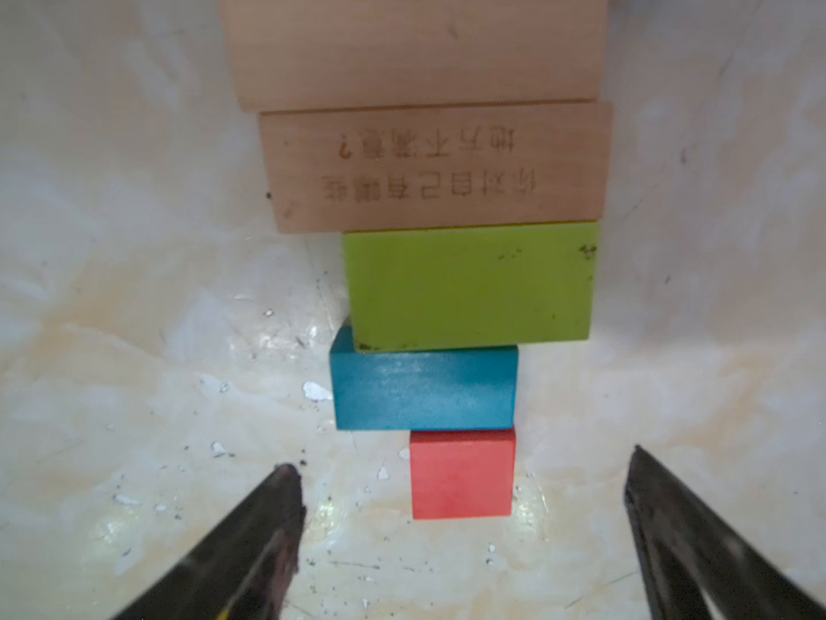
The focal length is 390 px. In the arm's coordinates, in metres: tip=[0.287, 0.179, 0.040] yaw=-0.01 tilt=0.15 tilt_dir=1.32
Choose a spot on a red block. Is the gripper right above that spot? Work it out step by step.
Red block: at (461, 463)
Spot straight below the gripper: (467, 440)
Error right in the picture ≈ -0.002 m
Error up in the picture ≈ -0.007 m
Picture right, in the arm's axes = (cos(yaw), sin(yaw)) = (cos(-0.01), sin(-0.01)) = (1.000, -0.010)
Picture up, in the arm's axes = (-sin(yaw), cos(yaw)) = (0.010, 1.000)
Move = error right × picture right + error up × picture up = -0.002 × (1.000, -0.010) + (-0.007) × (0.010, 1.000) = (-0.002, -0.007) m
New position = tip + move = (0.287, 0.179) + (-0.002, -0.007) = (0.285, 0.172) m
Distance to move = √((-0.002)² + (-0.007)²) = 0.007 m
Lined up (within 0.02 m)? 0.007 < 0.02, so yes
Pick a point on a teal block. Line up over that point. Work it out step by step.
Teal block: at (395, 391)
Spot straight below the gripper: (467, 440)
Error right in the picture ≈ -0.019 m
Error up in the picture ≈ 0.015 m
Picture right, in the arm's axes = (cos(yaw), sin(yaw)) = (cos(-0.01), sin(-0.01)) = (1.000, -0.010)
Picture up, in the arm's axes = (-sin(yaw), cos(yaw)) = (0.010, 1.000)
Move = error right × picture right + error up × picture up = -0.019 × (1.000, -0.010) + 0.015 × (0.010, 1.000) = (-0.019, 0.015) m
New position = tip + move = (0.287, 0.179) + (-0.019, 0.015) = (0.268, 0.194) m
Distance to move = √((-0.019)² + 0.015²) = 0.024 m
Already lined up (within 0.02 m)? 0.024 ≥ 0.02, so no
